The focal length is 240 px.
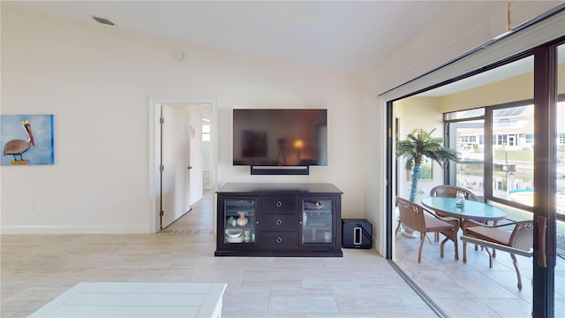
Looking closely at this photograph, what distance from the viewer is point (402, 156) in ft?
13.2

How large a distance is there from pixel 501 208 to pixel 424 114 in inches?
102

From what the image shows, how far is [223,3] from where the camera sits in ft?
7.42

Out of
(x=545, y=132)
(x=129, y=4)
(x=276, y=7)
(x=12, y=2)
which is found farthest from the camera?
(x=12, y=2)

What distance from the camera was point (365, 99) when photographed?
3424mm

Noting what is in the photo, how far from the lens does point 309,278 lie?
2465mm

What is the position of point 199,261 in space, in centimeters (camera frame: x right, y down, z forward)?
(-98, 121, 284)

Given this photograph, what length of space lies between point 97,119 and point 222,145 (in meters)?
1.96

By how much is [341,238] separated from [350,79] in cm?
221

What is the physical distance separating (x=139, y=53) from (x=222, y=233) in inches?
115

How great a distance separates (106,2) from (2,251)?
11.0 ft

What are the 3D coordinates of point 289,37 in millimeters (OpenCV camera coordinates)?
(74, -1348, 2648)

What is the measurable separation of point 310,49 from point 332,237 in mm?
2304

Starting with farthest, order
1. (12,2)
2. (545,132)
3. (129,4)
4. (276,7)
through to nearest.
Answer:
(12,2) > (129,4) > (276,7) > (545,132)

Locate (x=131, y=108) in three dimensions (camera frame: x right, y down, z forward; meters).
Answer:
(-2.29, -0.77, 3.62)

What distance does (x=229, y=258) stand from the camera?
2.90 meters

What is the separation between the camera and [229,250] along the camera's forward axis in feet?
9.68

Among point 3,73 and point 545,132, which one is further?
point 3,73

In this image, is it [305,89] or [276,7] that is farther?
[305,89]

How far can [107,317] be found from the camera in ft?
4.06

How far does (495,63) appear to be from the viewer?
1478mm

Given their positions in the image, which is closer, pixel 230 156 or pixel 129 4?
pixel 129 4

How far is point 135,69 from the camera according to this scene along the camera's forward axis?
3.59 meters
